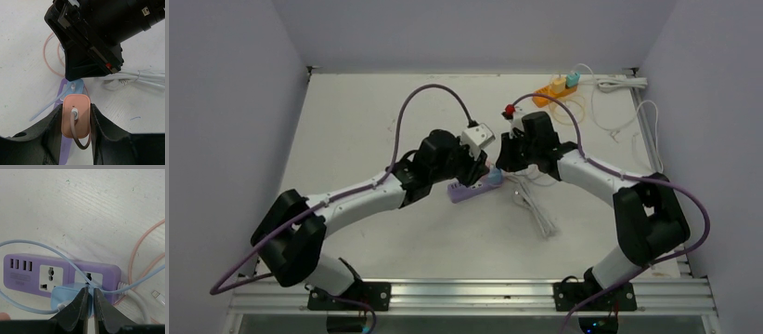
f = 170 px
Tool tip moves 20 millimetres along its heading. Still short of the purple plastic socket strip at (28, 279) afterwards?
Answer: Yep.
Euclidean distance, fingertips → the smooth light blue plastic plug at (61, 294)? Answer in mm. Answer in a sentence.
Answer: Distance from the claw tips to the smooth light blue plastic plug at (61, 294) is estimated at 33 millimetres.
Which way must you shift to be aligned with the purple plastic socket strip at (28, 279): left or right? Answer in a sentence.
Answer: With respect to the fingers, the purple plastic socket strip at (28, 279) is located on the left.
